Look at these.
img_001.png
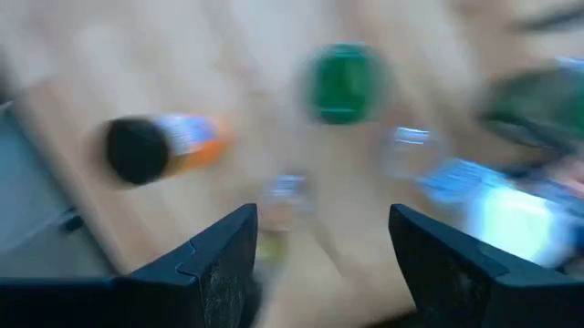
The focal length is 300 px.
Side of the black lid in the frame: left.
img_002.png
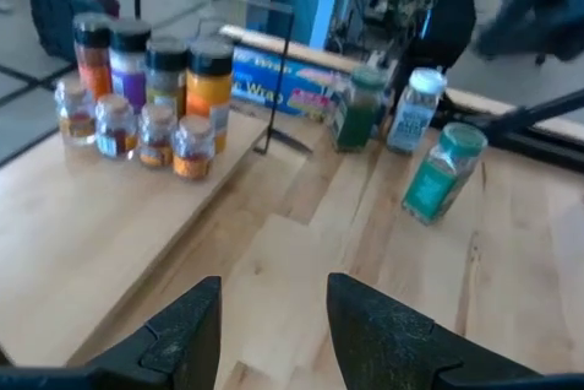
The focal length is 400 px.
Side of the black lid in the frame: left.
